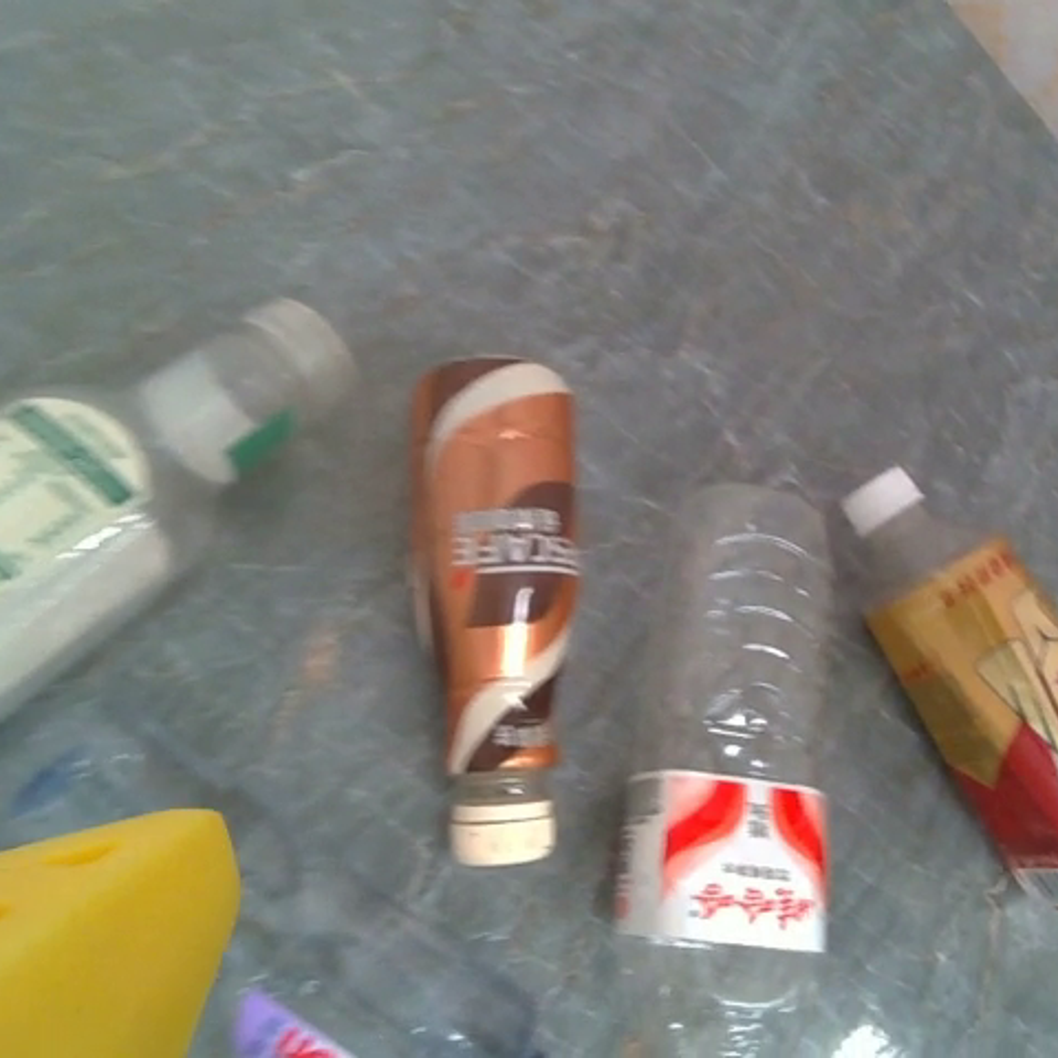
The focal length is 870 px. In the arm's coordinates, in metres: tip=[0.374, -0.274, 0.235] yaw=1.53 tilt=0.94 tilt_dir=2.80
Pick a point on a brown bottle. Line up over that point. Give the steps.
Brown bottle: at (494, 574)
Spot straight below the gripper: (422, 903)
Gap right in the image ≈ 0.006 m
Gap up in the image ≈ 0.093 m
Image right, in the arm's axes = (cos(yaw), sin(yaw)) = (cos(1.53), sin(1.53)) = (0.041, 0.999)
Image up, in the arm's axes = (-sin(yaw), cos(yaw)) = (-0.999, 0.041)
Move = gap right × image right + gap up × image up = 0.006 × (0.041, 0.999) + 0.093 × (-0.999, 0.041) = (-0.093, 0.010) m
Goal = tip + move = (0.374, -0.274) + (-0.093, 0.010) = (0.281, -0.264) m
Distance to move = √((-0.093)² + 0.010²) = 0.094 m
Lined up before moving (within 0.02 m)? 0.094 ≥ 0.02, so no
